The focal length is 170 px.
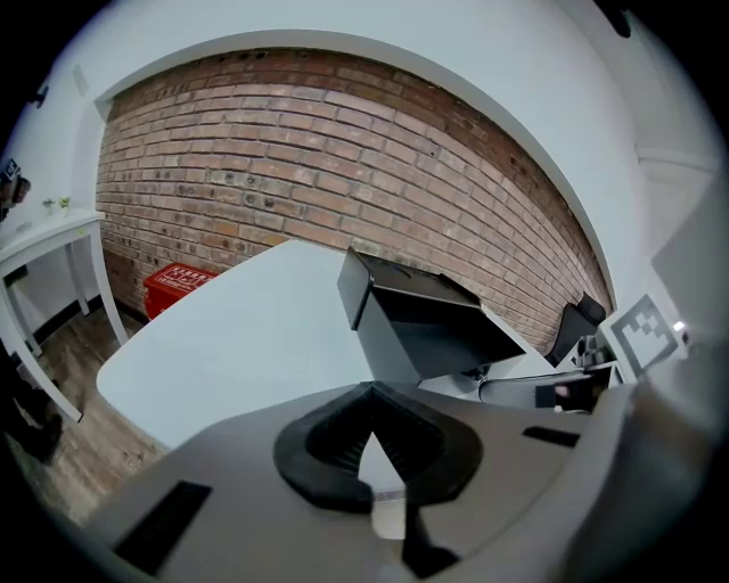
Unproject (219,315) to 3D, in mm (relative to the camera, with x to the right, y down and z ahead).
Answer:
(-171, 26, 163)

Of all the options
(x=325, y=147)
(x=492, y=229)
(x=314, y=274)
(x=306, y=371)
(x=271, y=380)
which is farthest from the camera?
(x=492, y=229)

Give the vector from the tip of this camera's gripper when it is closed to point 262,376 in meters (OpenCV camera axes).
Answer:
(-0.099, 0.019, 0.019)

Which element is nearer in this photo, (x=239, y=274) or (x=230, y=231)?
(x=239, y=274)

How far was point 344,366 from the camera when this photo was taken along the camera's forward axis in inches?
6.81

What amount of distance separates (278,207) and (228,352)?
0.54m

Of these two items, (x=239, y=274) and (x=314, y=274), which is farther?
(x=314, y=274)

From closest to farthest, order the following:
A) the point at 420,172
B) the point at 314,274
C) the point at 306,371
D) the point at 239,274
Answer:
the point at 306,371 → the point at 239,274 → the point at 314,274 → the point at 420,172

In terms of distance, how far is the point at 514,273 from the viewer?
692 millimetres

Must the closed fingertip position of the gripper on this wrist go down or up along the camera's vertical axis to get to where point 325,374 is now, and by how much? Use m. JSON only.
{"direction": "down", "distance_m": 0.025}

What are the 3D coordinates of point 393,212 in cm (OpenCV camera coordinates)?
(9.1, -27.8, 55.0)

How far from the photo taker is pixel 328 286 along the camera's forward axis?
1.072 feet

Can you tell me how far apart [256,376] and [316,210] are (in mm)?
535

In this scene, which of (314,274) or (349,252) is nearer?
(349,252)

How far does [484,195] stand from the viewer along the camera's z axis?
0.53 meters

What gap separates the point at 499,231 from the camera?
0.60 metres

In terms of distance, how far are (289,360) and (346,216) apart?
19.92 inches

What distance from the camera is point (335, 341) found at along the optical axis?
0.20m

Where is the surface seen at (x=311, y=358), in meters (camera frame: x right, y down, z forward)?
(-0.057, 0.067, 0.167)

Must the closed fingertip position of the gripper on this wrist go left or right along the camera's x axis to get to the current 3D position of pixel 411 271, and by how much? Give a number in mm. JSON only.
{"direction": "right", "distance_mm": 82}

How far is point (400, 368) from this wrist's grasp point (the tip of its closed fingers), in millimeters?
39

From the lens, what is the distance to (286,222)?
53.0cm

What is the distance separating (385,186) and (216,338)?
0.59m

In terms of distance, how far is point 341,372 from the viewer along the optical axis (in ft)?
0.54

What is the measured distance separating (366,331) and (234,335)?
0.14 meters

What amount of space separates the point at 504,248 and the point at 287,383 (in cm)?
89.1

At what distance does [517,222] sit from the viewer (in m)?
0.58
